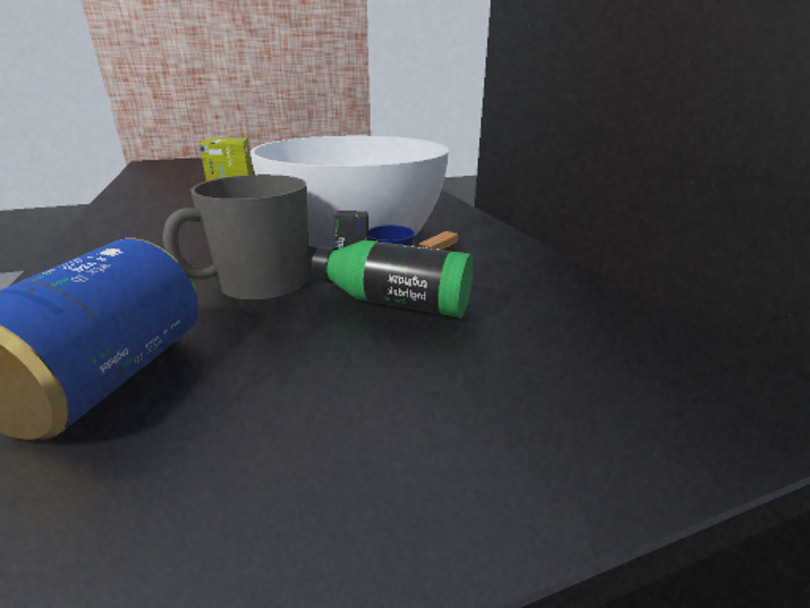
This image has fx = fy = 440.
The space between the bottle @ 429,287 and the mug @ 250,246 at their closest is 0.7 in.
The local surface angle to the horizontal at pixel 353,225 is 90 degrees.
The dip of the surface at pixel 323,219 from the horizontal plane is 69 degrees.
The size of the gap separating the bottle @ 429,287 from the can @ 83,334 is 3.7 in.
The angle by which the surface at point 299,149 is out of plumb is 5 degrees.
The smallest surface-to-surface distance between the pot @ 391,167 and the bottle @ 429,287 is 2.5 in.
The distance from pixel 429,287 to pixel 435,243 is 6.0 in.
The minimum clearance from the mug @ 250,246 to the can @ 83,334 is 1.7 in.
